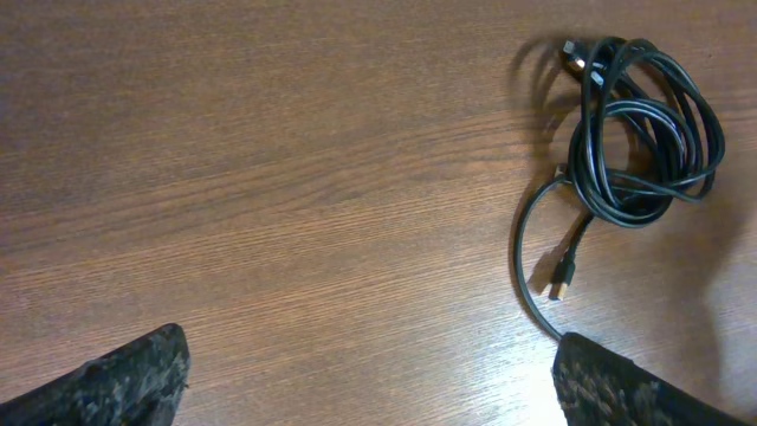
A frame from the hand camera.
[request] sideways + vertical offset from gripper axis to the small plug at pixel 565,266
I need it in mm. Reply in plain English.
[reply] The in-plane displacement from the gripper axis to the small plug at pixel 565,266 amounts to 142 millimeters to the right and 92 millimeters down.
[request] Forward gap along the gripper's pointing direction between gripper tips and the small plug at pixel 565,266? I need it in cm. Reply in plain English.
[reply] The forward offset of the small plug at pixel 565,266 from the gripper's fingertips along the tool axis is 17.3 centimeters.
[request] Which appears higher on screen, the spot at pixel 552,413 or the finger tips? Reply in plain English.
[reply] The finger tips are higher in the shot.
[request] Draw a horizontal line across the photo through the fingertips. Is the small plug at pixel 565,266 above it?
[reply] Yes.
